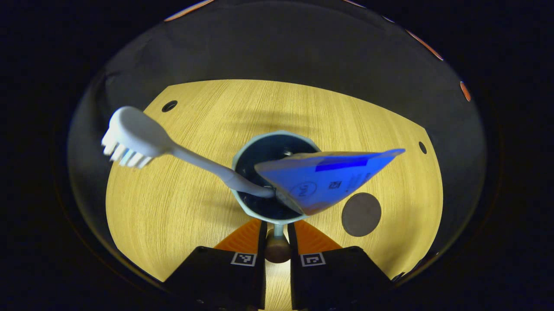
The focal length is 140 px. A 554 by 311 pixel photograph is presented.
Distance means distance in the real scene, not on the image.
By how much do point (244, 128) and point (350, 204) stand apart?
0.261 meters

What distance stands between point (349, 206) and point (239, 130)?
0.264 meters

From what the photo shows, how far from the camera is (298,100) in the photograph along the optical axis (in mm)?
315

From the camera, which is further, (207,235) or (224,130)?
(224,130)

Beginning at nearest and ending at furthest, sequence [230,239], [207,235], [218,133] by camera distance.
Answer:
[230,239], [207,235], [218,133]

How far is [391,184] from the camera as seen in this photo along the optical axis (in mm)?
231

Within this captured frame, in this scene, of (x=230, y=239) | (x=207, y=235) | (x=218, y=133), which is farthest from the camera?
(x=218, y=133)

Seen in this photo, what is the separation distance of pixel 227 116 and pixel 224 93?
99 mm

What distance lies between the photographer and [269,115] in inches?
11.29

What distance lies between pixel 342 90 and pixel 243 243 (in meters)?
0.444

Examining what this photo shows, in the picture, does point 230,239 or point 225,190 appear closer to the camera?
point 230,239

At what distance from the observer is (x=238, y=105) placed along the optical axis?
11.63 inches

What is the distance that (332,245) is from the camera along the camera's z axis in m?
0.071

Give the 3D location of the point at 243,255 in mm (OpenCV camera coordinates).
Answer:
(-20, 67, 62)

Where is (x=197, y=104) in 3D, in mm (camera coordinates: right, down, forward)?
(-207, -161, 295)

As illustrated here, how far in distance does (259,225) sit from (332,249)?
0.209 ft

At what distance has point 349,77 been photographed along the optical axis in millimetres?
273

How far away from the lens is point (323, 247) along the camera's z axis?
0.070m

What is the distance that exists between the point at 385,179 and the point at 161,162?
1.635ft

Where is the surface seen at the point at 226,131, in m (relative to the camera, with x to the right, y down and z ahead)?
(-0.101, -0.063, 0.264)

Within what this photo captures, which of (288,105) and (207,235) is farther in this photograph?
(288,105)

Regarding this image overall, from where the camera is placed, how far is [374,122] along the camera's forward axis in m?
0.309

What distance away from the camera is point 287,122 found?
0.926 ft
